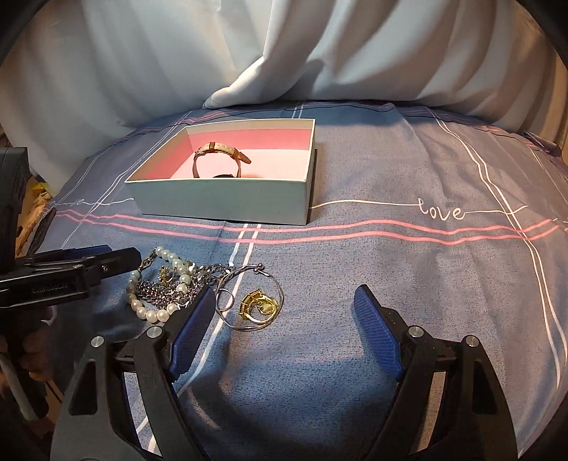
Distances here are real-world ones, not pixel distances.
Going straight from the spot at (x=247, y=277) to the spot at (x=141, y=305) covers 9 cm.
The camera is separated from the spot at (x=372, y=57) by 27 cm.
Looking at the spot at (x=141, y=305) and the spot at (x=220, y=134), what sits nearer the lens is the spot at (x=141, y=305).
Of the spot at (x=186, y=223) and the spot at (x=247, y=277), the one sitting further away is the spot at (x=186, y=223).
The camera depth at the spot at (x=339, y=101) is 40 cm.
